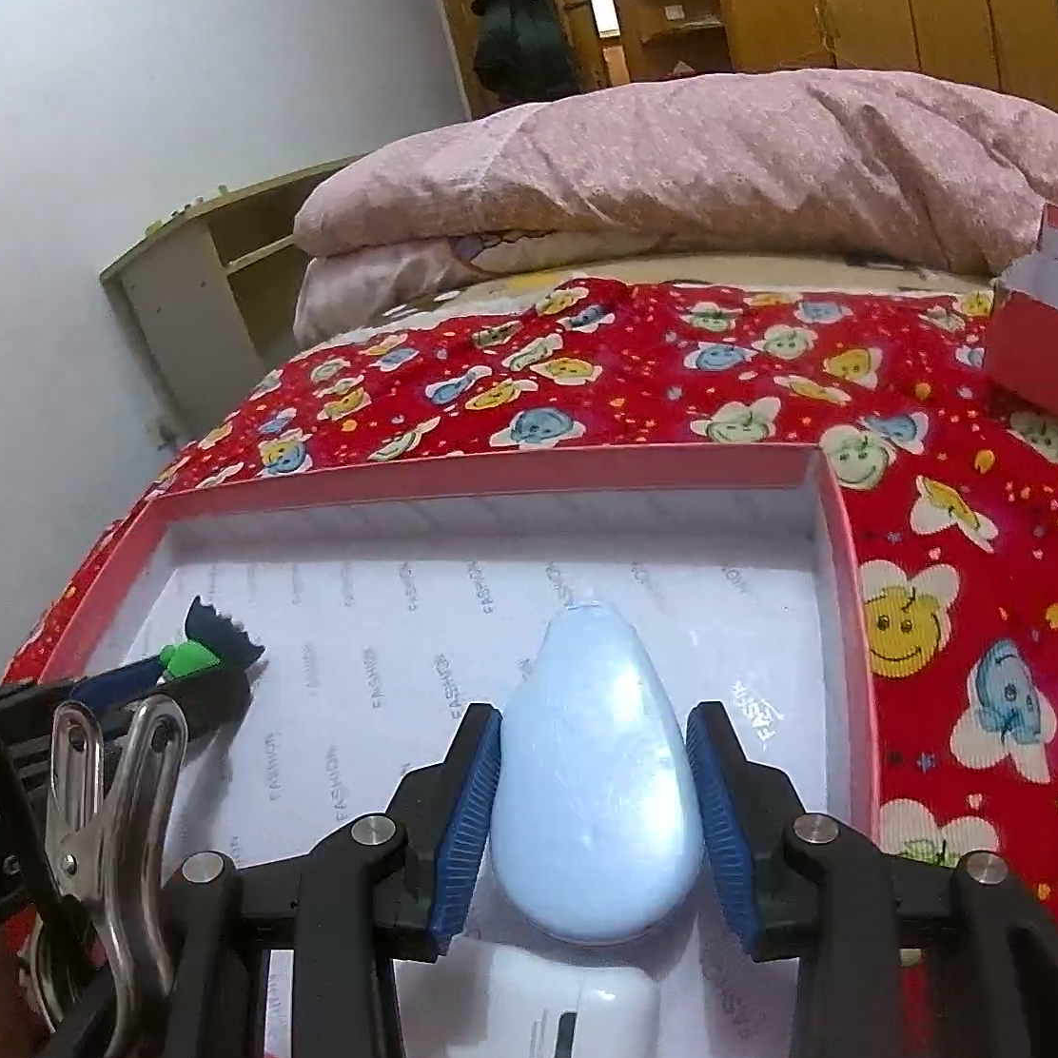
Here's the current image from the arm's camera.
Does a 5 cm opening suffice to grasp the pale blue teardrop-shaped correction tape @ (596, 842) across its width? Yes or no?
Yes.
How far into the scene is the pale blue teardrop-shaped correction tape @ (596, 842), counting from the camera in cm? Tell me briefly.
About 9.3 cm.
